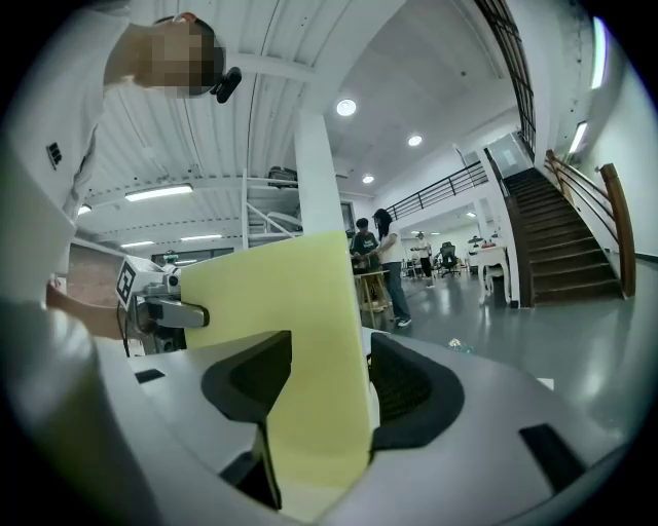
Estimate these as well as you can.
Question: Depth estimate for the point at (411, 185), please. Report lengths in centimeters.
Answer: Around 600.4 centimeters

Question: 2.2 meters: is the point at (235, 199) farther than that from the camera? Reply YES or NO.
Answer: YES

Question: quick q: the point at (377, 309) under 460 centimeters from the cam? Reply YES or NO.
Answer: YES

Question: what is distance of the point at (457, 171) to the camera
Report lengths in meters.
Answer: Around 4.286 meters

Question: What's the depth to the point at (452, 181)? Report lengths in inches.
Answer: Around 174.2 inches

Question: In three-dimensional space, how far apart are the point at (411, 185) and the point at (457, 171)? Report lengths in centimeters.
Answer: Around 200.2 centimeters

